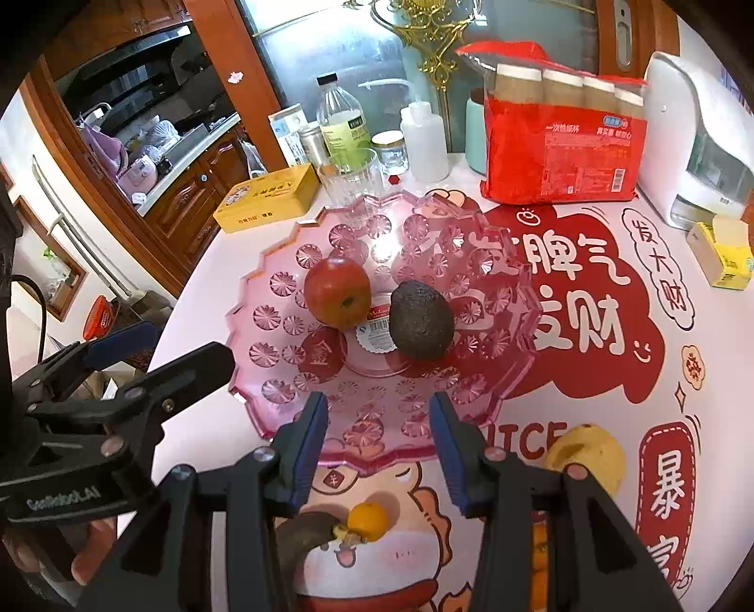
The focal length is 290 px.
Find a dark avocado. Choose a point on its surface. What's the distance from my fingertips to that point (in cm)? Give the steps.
Where the fingertips would meet: at (380, 403), depth ≈ 12.9 cm
Dark avocado: at (422, 328), depth ≈ 22.3 cm
Ahead = object depth - fingertip depth = 22.3 - 12.9 = 9.4 cm
Right of the fingertips ≈ 3.4 cm
Down from the fingertips ≈ -3.3 cm
Total distance = √(ahead² + right² + down²) = √(9.4² + 3.4² + (-3.3)²) = 10.5 cm
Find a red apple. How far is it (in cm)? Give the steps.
Position in the image: (336, 287)
Opposite edges: (326, 325), (348, 259)
Span in pixels = √((348 - 326)² + (325 - 259)²) = 70 px
True span ≈ 6.5 cm
Distance = focal length × true span / span in pixels = 290 × 6.5 / 70 = 26.9 cm
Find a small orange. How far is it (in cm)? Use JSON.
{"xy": [367, 517], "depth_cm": 17.7}
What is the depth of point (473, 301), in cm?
25.6
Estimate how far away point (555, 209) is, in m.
0.328
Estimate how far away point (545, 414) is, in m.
0.210
